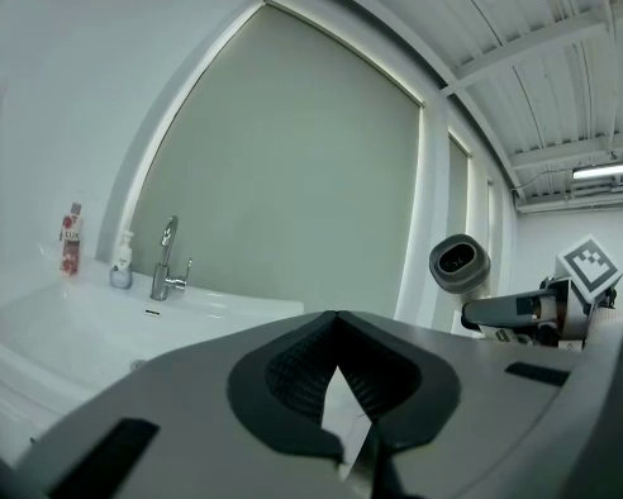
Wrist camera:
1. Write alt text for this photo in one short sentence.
A wide-angle view over a dark gripper shows a white sink with a faucet and bottles, large pale window coverings, and a robotic arm on the right.
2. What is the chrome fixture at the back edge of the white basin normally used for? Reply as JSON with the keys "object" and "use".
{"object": "faucet", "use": "running water into the basin"}
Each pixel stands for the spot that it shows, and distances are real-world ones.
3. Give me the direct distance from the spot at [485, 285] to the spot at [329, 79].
Roughly 51 inches.
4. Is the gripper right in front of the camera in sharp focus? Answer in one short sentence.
No, the gripper close to the camera looks soft and blurry.
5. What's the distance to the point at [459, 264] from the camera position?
That's 7 inches.
